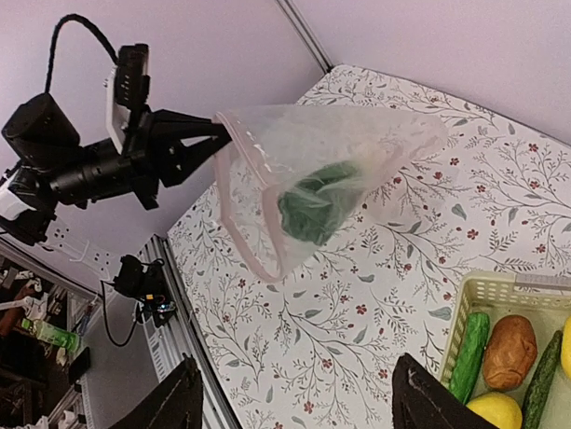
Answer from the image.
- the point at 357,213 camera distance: 54.9 cm
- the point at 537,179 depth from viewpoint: 37.9 cm
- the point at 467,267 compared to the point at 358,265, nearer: the point at 467,267
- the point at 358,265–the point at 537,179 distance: 32.5 cm
